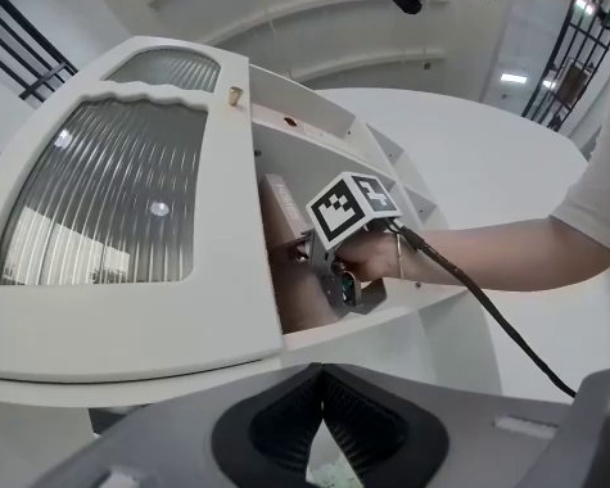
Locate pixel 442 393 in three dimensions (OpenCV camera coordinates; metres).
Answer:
(0.057, 0.060, 0.054)

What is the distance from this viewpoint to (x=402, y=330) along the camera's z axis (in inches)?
25.93

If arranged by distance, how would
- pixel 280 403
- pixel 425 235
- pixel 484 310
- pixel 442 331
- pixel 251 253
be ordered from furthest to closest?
pixel 442 331
pixel 484 310
pixel 425 235
pixel 251 253
pixel 280 403

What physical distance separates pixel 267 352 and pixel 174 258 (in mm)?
96

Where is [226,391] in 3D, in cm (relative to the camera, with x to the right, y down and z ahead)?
(-3.6, 6.5, 6.9)

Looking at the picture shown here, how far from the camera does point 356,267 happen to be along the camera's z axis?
0.812 feet

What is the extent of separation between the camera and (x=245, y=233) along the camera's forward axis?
0.527ft

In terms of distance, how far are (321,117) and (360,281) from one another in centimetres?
58.8

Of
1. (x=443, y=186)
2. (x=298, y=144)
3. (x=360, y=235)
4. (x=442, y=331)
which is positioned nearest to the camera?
(x=360, y=235)

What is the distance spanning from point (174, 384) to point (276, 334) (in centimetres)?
8.0

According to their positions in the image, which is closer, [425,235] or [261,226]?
[261,226]

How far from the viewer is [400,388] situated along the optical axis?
2.53 inches

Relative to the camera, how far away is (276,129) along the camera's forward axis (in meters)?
0.30

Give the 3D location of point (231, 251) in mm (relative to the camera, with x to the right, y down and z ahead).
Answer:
(-57, 5, 147)

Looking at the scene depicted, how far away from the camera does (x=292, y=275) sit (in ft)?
0.99

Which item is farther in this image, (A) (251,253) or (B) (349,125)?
(B) (349,125)

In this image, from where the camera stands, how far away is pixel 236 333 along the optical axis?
119 millimetres

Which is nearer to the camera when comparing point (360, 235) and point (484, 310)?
point (360, 235)

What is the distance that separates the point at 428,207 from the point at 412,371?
0.64 meters

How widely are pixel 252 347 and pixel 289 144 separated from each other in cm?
32.6

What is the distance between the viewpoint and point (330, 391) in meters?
0.08

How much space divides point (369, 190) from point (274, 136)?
19.9 centimetres

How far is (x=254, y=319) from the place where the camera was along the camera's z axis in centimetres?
13.0
